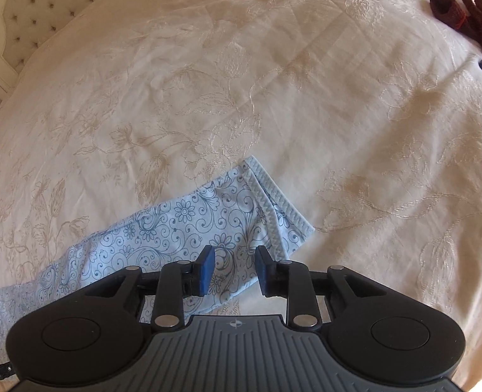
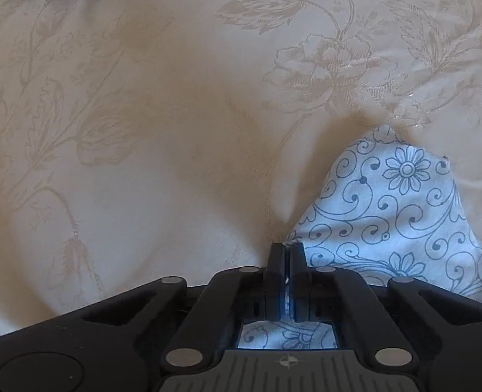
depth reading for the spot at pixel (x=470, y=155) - 156 millimetres.
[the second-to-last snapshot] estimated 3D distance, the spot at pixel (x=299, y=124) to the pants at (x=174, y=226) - 156 millimetres.
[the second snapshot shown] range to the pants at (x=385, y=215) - 137 millimetres.
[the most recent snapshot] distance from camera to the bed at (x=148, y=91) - 214 millimetres.
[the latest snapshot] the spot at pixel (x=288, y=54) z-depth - 202 millimetres.
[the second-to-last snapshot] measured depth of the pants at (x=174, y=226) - 215 millimetres.
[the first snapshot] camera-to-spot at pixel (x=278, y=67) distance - 240 millimetres.
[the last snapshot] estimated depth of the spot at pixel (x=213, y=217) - 175 millimetres.
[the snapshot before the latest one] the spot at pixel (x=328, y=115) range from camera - 208 millimetres.
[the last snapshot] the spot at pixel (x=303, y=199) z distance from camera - 168 millimetres.
